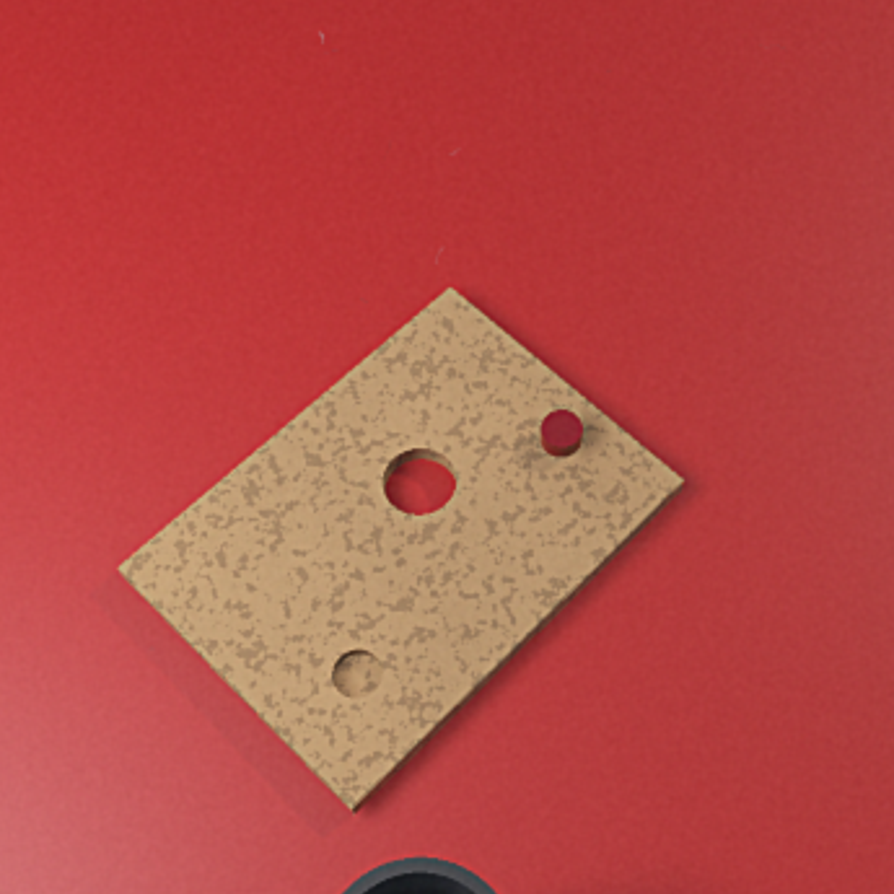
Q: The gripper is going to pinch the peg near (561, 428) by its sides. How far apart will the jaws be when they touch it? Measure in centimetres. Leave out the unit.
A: 1.4
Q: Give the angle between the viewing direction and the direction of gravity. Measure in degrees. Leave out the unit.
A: 27
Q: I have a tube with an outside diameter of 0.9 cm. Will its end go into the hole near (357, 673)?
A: yes
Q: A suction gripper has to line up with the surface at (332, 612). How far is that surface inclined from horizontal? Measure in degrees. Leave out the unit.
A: 0
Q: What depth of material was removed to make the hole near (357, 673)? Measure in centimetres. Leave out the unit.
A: 0.5
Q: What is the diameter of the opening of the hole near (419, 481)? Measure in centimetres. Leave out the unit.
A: 2.4
